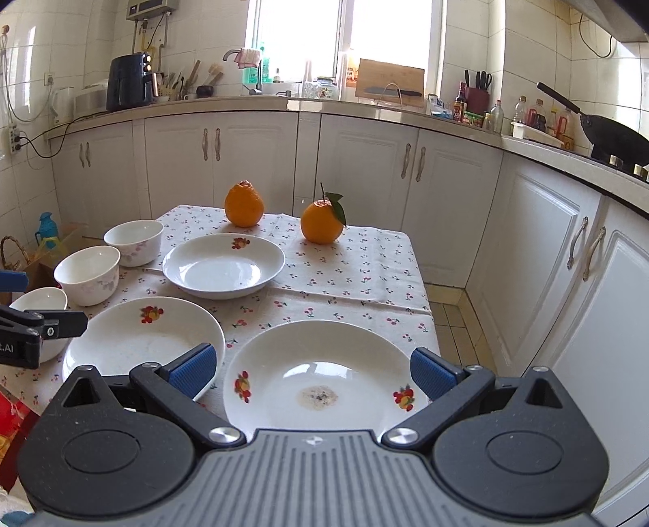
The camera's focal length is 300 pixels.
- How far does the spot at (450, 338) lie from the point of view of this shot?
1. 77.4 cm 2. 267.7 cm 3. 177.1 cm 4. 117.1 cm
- 4. 117.1 cm
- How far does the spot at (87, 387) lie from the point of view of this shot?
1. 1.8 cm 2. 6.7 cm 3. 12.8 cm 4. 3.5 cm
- 2. 6.7 cm
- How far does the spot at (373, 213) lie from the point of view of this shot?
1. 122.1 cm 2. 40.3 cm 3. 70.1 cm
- 1. 122.1 cm
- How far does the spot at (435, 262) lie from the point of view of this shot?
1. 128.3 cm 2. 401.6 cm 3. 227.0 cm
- 1. 128.3 cm
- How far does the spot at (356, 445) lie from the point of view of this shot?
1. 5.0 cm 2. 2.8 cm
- 1. 5.0 cm
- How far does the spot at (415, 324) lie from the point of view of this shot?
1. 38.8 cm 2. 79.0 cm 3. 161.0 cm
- 1. 38.8 cm
